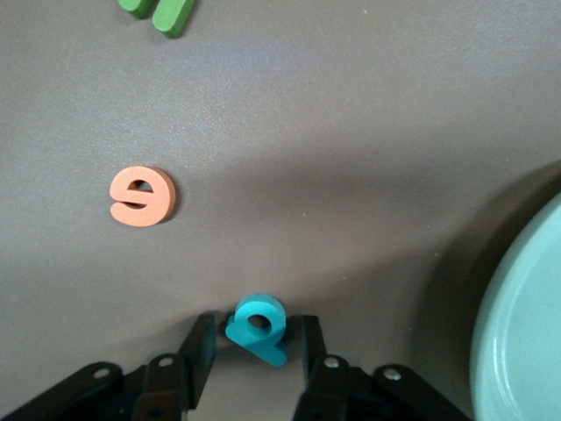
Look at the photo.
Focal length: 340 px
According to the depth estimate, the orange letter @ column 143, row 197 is 14.1 centimetres from the camera.
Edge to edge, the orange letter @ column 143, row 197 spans 2.7 centimetres.
